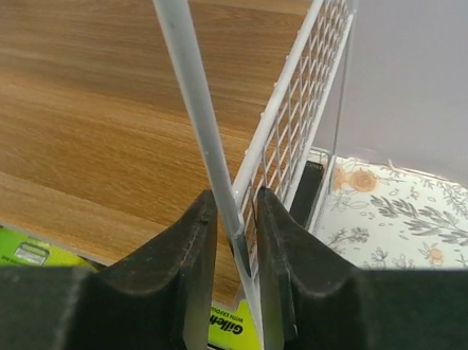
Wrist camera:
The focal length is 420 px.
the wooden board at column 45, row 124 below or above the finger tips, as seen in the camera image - above
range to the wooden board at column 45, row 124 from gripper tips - 13 cm
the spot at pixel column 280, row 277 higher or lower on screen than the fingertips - lower
